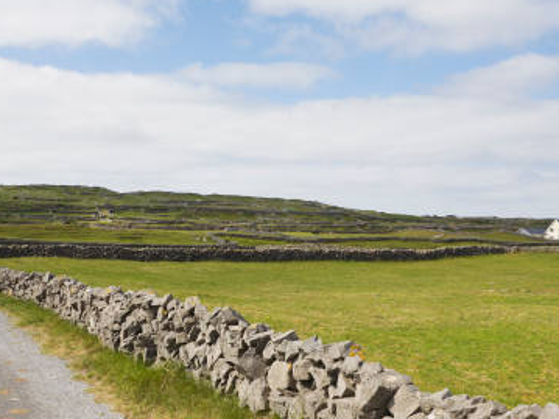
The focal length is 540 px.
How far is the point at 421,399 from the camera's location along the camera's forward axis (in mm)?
7438

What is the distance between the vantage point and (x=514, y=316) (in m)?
22.0

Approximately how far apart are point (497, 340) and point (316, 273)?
2667 cm

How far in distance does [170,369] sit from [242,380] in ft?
8.75

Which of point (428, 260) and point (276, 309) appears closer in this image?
point (276, 309)

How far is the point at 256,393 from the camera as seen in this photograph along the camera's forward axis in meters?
10.1

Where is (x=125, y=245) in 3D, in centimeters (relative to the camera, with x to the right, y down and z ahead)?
(-1833, 429, 6265)

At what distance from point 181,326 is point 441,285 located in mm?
25692

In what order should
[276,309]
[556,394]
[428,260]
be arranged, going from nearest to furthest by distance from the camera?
[556,394], [276,309], [428,260]

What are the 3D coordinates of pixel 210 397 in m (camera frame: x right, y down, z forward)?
(-1.41, 3.84, 10.88)

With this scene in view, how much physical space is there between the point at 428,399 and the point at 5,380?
9.66 m

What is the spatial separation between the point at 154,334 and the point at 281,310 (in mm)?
9466

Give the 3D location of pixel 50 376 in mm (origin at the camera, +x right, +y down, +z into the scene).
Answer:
(-5564, 4055, 12663)

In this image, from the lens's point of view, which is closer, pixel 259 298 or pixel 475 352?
pixel 475 352

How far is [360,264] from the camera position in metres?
54.0

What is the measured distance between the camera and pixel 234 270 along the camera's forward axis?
45045 millimetres

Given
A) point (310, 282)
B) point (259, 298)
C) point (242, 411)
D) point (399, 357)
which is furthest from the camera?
point (310, 282)

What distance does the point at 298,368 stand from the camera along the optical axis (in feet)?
30.4

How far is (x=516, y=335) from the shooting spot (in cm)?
1819

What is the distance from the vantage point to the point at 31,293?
75.1ft

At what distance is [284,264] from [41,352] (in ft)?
126

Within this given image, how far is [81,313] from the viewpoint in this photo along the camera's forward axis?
17662 millimetres

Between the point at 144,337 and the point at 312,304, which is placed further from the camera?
the point at 312,304
